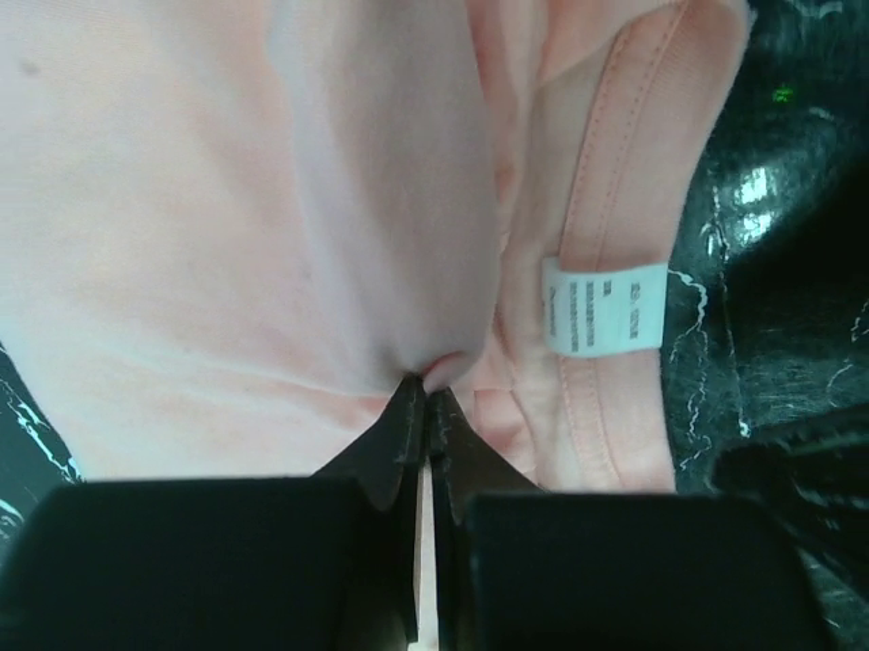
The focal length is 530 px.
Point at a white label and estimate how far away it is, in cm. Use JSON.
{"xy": [607, 312], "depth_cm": 13.8}
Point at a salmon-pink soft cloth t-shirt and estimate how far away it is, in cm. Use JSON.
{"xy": [279, 206], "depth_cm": 15.3}
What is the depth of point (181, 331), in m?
0.18
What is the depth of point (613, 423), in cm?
15.7
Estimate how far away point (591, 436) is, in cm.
16.0
